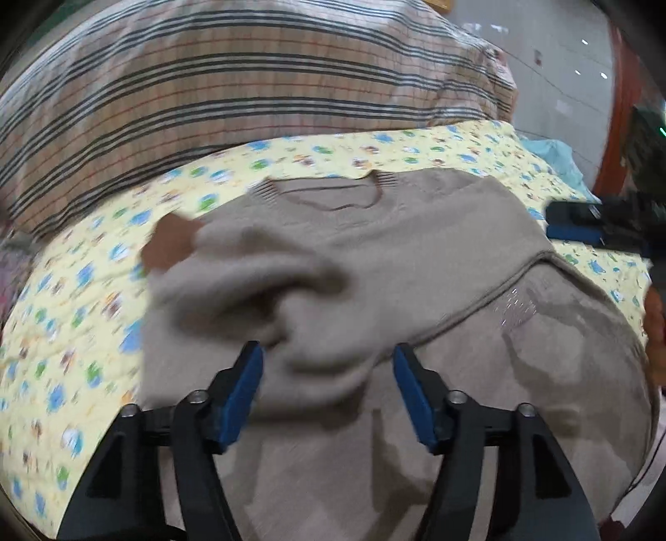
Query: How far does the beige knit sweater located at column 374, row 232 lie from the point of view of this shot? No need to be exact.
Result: 27 centimeters.
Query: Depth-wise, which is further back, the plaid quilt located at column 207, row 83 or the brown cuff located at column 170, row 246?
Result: The plaid quilt.
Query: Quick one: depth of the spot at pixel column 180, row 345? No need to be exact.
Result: 15 centimeters.
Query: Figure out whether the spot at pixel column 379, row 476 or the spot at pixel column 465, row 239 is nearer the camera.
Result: The spot at pixel column 379, row 476.
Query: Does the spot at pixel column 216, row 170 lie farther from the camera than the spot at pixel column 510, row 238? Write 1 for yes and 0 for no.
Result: 1
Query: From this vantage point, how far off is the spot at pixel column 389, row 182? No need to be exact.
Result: 32 centimeters.
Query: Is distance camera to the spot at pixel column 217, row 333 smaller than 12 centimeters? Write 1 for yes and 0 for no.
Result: 0
